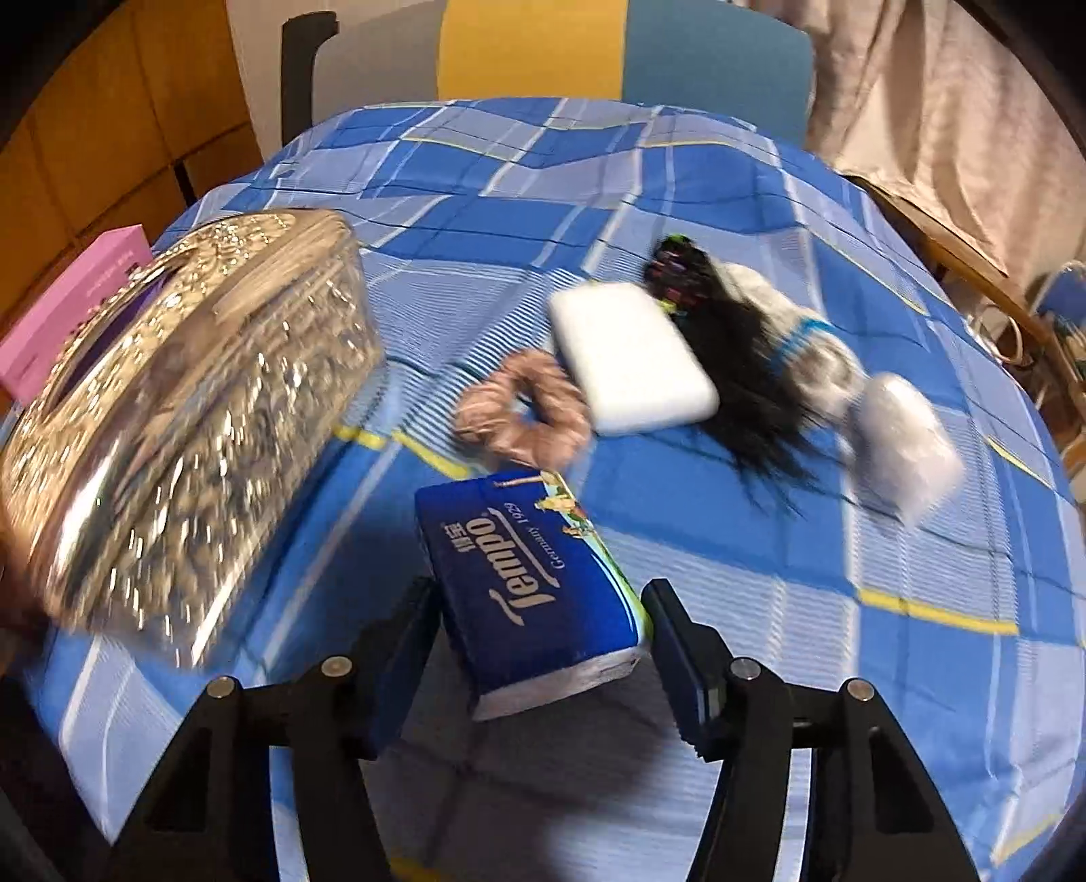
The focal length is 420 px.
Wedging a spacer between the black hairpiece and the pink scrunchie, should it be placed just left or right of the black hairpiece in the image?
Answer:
left
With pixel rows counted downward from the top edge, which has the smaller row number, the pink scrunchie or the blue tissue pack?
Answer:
the pink scrunchie
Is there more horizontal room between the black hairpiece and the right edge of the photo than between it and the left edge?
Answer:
no
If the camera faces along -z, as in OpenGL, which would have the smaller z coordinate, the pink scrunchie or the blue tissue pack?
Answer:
the pink scrunchie
